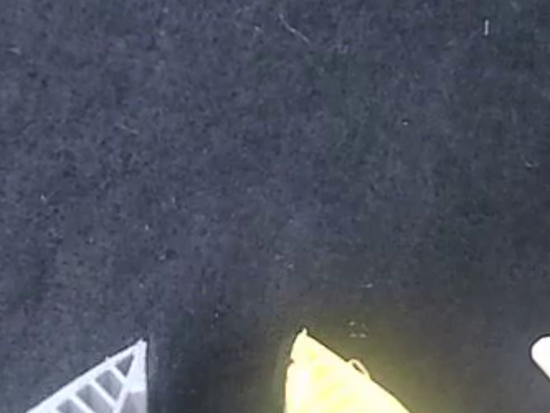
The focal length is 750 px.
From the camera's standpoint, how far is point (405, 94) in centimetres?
14.1

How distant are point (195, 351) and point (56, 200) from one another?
0.037 m

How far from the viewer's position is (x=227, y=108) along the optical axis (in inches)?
5.41

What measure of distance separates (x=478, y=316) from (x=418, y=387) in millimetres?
17

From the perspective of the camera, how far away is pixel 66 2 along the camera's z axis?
13.5 centimetres

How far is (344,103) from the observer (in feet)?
0.459

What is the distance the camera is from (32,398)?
12.9cm

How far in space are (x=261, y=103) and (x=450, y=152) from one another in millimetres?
36

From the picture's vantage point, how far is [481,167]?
142 millimetres

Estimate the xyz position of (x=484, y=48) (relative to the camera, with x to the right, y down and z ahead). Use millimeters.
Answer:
(38, -29, 143)

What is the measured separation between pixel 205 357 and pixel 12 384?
0.034 metres

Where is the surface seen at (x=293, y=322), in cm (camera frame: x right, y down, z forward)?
(0.3, 2.1, 13.6)

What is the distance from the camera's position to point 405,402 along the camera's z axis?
5.41 inches

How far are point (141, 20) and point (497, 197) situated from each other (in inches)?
2.86

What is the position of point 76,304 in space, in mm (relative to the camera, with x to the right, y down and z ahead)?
(-35, 17, 132)

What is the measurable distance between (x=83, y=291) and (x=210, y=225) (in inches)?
1.01

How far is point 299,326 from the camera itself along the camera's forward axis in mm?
136

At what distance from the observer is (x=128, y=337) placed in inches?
5.21
